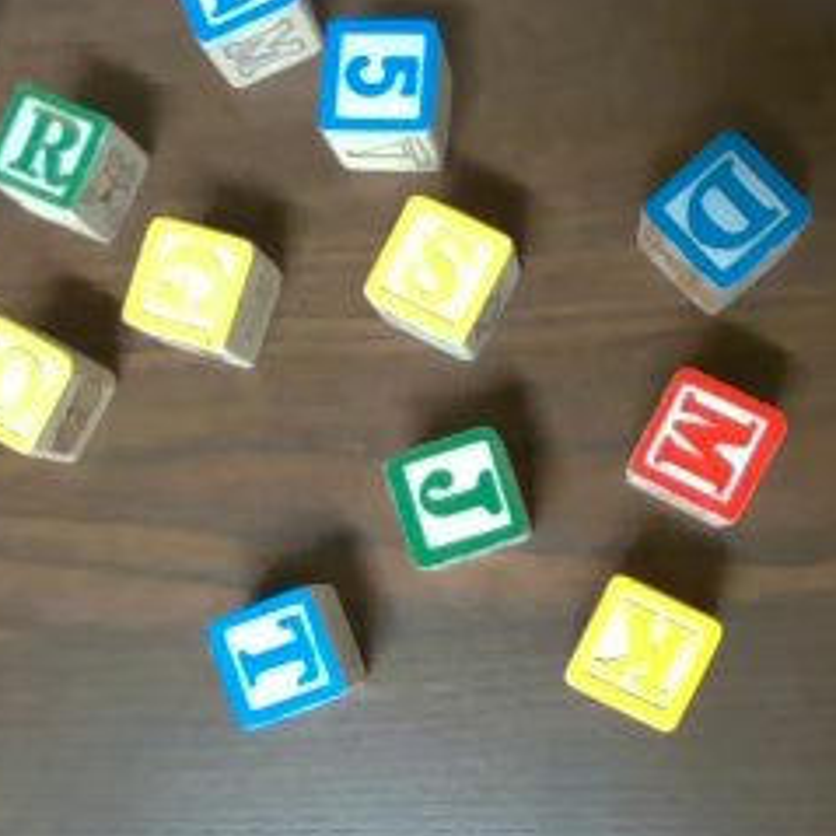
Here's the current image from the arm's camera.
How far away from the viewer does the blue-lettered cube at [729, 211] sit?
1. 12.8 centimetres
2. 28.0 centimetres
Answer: 2
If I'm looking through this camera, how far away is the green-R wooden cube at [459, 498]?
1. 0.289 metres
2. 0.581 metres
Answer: 1
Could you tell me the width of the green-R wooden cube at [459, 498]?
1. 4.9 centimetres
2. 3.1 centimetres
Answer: 2
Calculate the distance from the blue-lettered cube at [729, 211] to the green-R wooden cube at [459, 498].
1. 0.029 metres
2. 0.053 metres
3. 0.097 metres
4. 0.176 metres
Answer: 3
